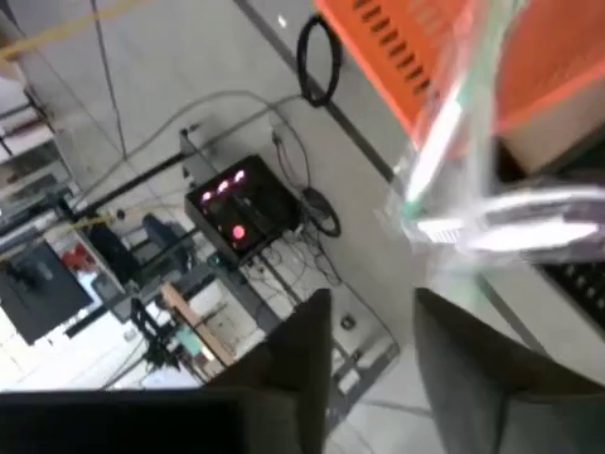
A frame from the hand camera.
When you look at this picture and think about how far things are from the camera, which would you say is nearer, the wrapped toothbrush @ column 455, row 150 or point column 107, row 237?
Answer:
wrapped toothbrush @ column 455, row 150
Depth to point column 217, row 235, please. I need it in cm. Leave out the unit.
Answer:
225.6
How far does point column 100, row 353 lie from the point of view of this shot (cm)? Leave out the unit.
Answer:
344.3
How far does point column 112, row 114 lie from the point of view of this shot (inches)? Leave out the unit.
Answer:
149.9
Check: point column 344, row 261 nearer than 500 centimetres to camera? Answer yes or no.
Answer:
Yes.
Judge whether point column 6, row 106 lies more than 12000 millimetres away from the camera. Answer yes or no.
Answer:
No.
